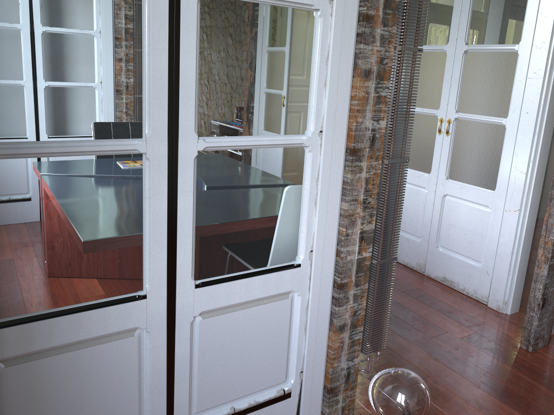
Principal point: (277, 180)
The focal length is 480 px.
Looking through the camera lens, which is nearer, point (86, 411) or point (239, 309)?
point (86, 411)

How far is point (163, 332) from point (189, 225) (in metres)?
0.34

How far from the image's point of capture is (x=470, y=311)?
9.75ft

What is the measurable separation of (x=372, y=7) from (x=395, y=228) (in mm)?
815

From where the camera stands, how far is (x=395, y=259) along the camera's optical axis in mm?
1884

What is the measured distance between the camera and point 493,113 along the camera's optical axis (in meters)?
2.95

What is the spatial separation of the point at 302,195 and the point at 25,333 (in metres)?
0.91

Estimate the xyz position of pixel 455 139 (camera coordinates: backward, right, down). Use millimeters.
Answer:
(-3193, 1188, -278)

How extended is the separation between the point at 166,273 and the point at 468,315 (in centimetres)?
219

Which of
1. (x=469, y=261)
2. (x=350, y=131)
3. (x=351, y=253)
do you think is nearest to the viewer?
(x=350, y=131)

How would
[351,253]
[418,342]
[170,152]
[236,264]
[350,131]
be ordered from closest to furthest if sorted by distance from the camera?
[170,152] < [236,264] < [350,131] < [351,253] < [418,342]

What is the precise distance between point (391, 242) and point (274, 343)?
584 millimetres

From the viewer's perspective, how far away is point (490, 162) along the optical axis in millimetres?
2988

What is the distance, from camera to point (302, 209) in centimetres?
165

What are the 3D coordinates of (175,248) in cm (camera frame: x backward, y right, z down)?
(-141, -30, 20)

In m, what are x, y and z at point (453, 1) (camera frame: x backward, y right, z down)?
(-3.13, 1.15, -1.17)

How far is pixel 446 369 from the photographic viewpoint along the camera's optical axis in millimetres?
2362

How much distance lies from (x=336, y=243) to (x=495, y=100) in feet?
5.81

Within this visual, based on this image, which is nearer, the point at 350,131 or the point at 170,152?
the point at 170,152

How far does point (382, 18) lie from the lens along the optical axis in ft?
5.27

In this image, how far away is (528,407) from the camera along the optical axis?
2.12 metres

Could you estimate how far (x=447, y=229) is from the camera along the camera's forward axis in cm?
329

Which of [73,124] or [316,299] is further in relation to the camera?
[316,299]
